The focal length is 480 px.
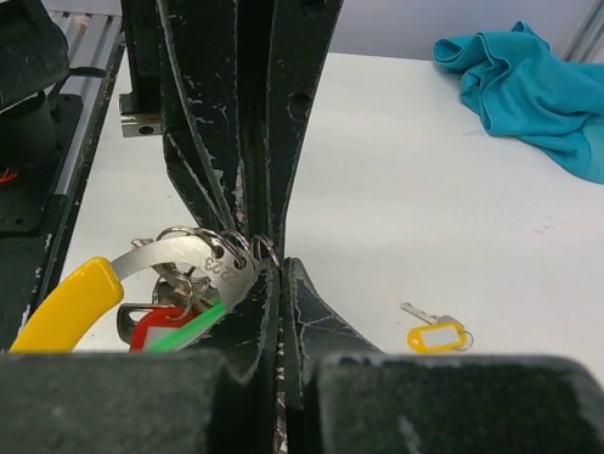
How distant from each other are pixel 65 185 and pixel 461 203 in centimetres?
38.7

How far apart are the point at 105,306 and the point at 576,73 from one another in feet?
2.16

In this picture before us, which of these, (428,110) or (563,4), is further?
(563,4)

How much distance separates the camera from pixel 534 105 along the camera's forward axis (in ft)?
1.90

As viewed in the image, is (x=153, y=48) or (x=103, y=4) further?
(x=103, y=4)

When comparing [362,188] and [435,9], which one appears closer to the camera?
[362,188]

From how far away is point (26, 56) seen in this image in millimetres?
344

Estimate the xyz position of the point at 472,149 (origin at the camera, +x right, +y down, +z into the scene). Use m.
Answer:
(0.199, -0.092, 0.559)

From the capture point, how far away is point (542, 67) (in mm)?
587

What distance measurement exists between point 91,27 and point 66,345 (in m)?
0.60

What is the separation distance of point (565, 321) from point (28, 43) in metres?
0.49

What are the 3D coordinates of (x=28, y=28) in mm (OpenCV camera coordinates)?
(-206, -149, 345)

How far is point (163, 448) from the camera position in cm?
3.1

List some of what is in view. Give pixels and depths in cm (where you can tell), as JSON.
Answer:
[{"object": "pale yellow key", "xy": [435, 336], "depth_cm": 38.0}, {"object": "silvery band", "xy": [182, 256]}, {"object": "red tag", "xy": [153, 325], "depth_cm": 17.5}]

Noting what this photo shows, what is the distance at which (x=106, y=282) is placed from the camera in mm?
150

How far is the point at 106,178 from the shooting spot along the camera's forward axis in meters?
0.45

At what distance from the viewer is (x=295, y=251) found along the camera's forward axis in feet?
1.37

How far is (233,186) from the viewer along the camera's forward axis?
0.511ft
